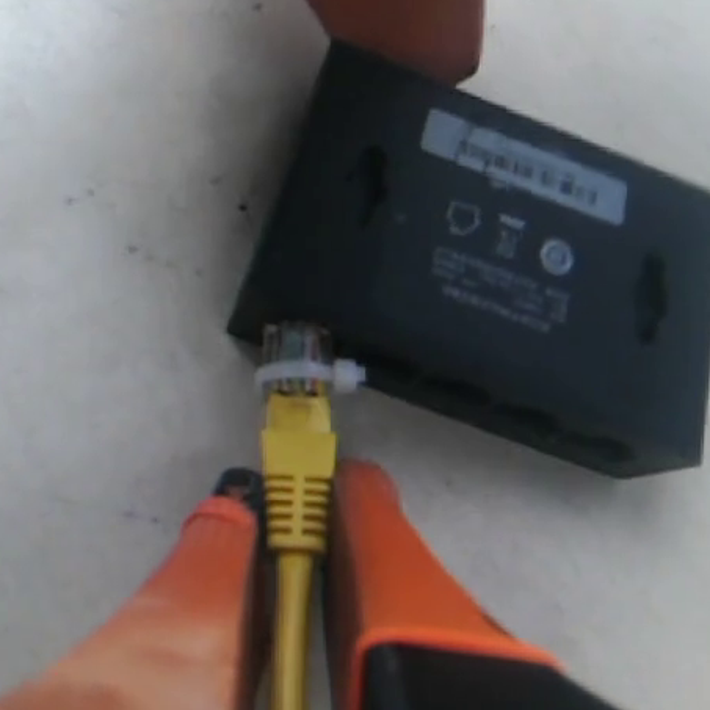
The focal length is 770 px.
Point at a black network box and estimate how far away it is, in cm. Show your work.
Location: (519, 278)
Edges: (455, 415), (561, 132)
Span in the image = sqrt((561 - 455)**2 + (415 - 132)**2) = 302 px
True span ~ 5.4 cm
Distance = focal length * true span / span in the image = 770 * 5.4 / 302 = 13.8 cm
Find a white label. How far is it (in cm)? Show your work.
Location: (513, 162)
Edges: (425, 128), (626, 206)
Span in the image = sqrt((626 - 425)**2 + (206 - 128)**2) = 216 px
True span ~ 3.8 cm
Distance = focal length * true span / span in the image = 770 * 3.8 / 216 = 13.5 cm
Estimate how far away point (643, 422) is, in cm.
12.6
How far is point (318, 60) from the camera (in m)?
0.167
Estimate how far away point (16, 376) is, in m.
0.135
